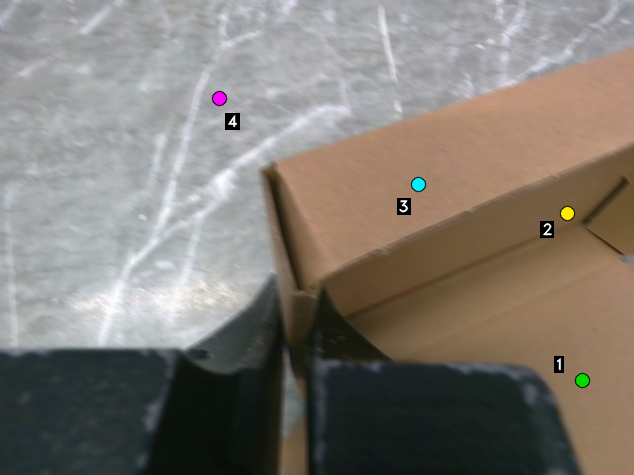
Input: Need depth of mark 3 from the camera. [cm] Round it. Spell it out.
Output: Eleven centimetres.
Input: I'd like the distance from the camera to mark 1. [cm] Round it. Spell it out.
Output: Twenty-one centimetres.
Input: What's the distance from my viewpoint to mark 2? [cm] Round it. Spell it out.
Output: Twenty-two centimetres.
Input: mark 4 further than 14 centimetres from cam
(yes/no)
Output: Yes.
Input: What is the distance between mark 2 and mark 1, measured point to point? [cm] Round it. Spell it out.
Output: Nine centimetres.
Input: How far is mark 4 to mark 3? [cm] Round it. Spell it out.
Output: Seventeen centimetres.
